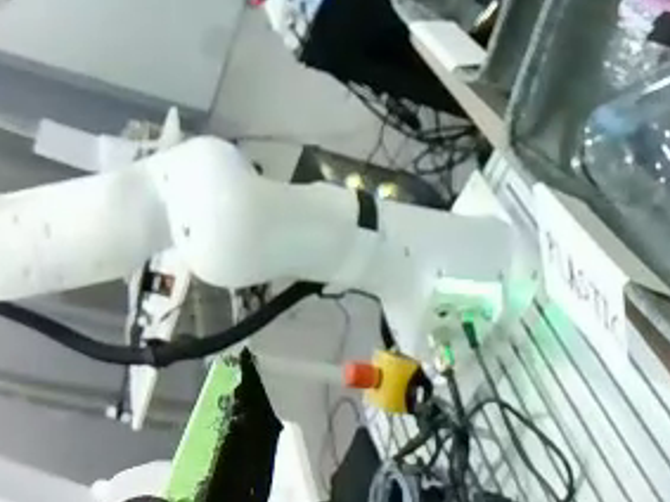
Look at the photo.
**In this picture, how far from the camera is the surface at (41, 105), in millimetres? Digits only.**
5036

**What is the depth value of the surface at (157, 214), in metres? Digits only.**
0.903

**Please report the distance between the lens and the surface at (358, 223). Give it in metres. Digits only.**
0.956

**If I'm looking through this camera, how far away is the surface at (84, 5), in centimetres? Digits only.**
508.0

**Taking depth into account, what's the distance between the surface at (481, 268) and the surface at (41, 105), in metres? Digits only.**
4.593

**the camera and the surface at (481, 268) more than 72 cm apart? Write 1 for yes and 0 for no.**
1

